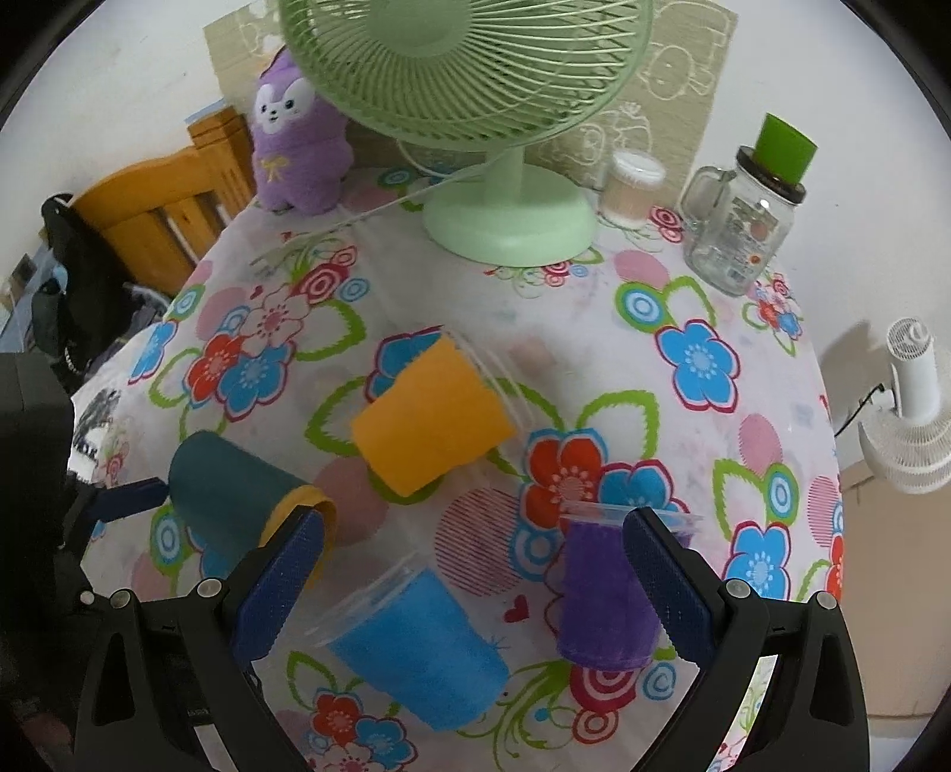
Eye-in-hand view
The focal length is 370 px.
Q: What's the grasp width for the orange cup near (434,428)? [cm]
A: Approximately 7.2 cm.
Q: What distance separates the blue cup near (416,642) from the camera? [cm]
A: Approximately 12.6 cm.
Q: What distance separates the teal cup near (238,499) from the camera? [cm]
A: Approximately 15.8 cm.
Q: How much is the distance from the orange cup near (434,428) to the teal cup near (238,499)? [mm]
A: Approximately 112 mm.
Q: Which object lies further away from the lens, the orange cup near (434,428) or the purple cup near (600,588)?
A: The orange cup.
